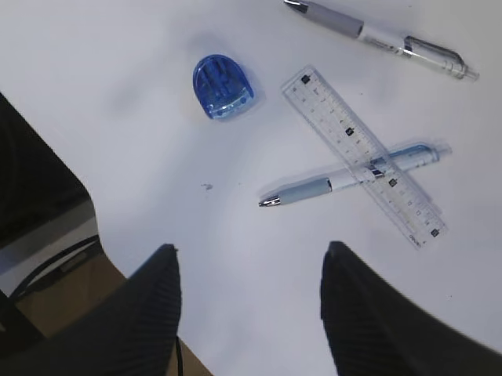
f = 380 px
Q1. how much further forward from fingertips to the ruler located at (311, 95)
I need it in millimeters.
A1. 177 millimeters

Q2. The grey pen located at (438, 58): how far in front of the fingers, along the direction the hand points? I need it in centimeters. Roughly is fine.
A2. 18 centimeters

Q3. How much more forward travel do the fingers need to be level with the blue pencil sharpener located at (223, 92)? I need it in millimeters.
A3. 160 millimeters

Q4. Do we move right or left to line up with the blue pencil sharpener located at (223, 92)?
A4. left

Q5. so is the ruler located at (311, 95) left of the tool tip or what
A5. no

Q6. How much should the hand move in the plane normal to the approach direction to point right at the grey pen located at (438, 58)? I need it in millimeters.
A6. right: 137 millimeters, up: 34 millimeters

